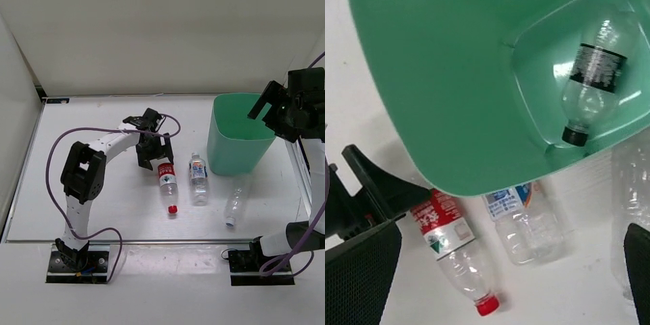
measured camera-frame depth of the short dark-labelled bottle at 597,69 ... 42.5cm.
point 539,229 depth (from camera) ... 51.5cm.
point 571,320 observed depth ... 50.9cm.
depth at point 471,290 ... 53.2cm.
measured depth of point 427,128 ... 31.3cm.
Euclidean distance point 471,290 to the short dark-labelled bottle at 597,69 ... 34.2cm.
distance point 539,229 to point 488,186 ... 25.7cm.
